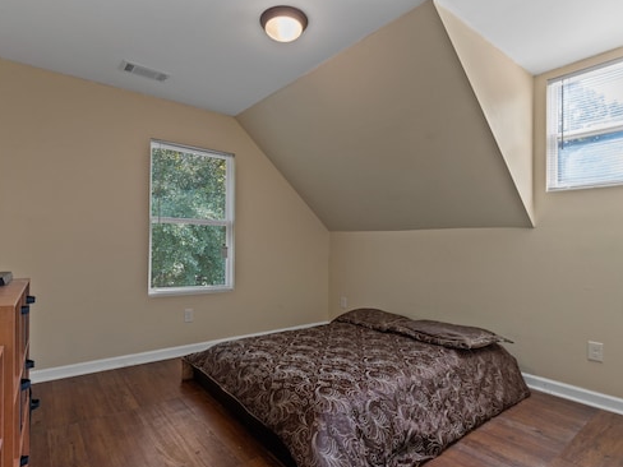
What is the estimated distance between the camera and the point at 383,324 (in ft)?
10.1

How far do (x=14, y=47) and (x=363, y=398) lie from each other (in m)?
3.19

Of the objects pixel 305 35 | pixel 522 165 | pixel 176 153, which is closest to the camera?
pixel 305 35

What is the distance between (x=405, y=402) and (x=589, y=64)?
2664 mm

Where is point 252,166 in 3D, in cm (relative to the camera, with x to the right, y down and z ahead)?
(-66, -73, 393)

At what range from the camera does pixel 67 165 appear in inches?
112

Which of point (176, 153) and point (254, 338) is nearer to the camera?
point (254, 338)

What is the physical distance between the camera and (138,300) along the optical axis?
10.3ft

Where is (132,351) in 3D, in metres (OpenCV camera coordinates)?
(-1.59, 1.04, 3.10)

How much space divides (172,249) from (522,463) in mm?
3038

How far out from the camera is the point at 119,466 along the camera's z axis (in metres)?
1.74

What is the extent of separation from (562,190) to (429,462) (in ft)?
7.10

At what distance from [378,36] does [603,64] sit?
1.61 meters

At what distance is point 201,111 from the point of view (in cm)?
355

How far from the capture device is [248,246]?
388cm

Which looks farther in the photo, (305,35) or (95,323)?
(95,323)

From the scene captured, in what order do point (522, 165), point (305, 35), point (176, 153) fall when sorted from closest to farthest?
point (305, 35)
point (522, 165)
point (176, 153)

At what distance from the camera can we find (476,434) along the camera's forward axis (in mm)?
2144

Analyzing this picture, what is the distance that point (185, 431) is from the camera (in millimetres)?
2072

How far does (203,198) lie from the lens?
3.62m

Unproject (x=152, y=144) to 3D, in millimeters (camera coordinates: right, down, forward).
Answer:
(-1473, -818, 3279)

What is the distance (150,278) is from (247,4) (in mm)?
2364

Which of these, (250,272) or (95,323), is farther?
(250,272)
